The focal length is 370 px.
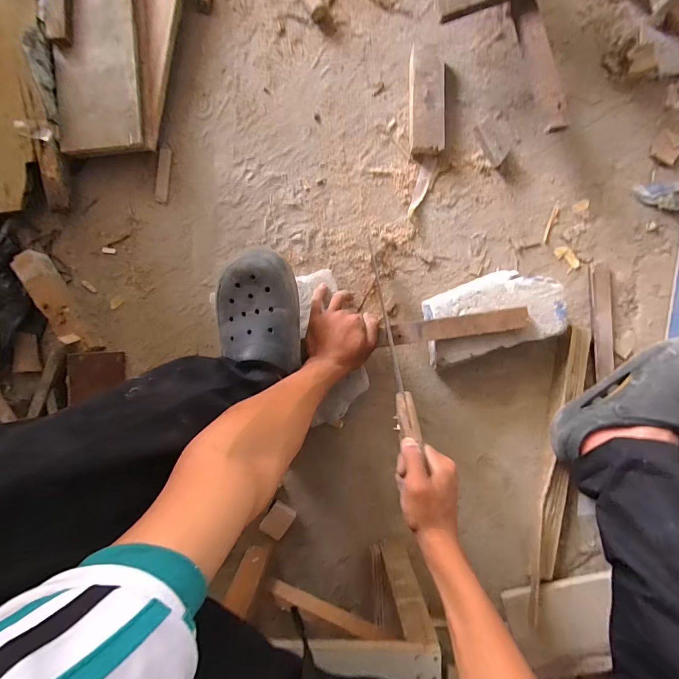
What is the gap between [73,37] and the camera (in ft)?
1.967

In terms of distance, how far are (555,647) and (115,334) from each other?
35.98 inches

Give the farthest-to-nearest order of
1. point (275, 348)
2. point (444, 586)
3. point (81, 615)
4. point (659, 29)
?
point (659, 29) → point (275, 348) → point (444, 586) → point (81, 615)

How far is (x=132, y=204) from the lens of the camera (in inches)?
25.69

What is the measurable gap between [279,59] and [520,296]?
0.573 m

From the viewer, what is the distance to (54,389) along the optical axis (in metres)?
0.604

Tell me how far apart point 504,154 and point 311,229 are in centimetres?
34.0

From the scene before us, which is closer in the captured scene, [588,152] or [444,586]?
[444,586]

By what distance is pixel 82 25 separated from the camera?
0.597 meters

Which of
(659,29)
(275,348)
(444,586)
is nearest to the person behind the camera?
(444,586)

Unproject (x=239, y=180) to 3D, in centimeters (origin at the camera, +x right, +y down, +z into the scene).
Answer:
(-17.6, -27.9, 64.5)

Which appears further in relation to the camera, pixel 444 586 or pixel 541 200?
pixel 541 200

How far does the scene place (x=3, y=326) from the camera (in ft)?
2.094

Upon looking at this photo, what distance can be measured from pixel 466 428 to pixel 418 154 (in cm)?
48.1

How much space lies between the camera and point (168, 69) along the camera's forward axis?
631 mm

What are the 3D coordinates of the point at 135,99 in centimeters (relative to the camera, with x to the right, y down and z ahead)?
(-33.5, -39.3, 60.2)

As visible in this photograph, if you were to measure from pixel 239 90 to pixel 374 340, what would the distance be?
506 millimetres

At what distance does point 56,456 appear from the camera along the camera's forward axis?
0.769ft

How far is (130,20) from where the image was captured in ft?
1.965

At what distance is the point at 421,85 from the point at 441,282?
1.044 ft

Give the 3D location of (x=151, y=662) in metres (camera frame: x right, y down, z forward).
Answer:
(-0.084, 0.145, 0.164)

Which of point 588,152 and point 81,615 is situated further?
point 588,152

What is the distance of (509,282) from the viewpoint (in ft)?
1.854
